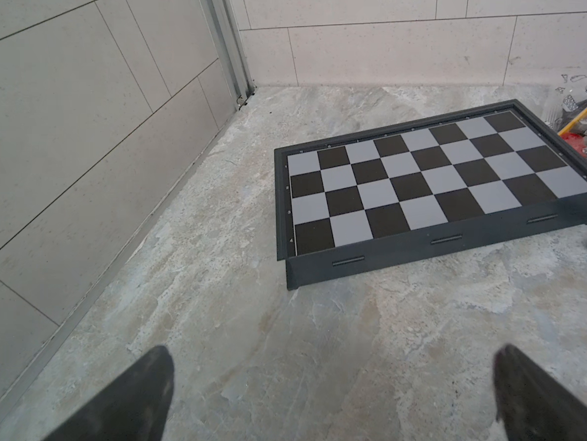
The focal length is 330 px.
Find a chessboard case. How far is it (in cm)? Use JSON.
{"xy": [566, 212], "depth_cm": 25.0}
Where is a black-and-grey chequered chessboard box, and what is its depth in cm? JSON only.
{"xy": [448, 183], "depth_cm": 26.4}
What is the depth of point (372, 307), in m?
0.24
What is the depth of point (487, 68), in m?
0.46
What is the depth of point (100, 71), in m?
0.34
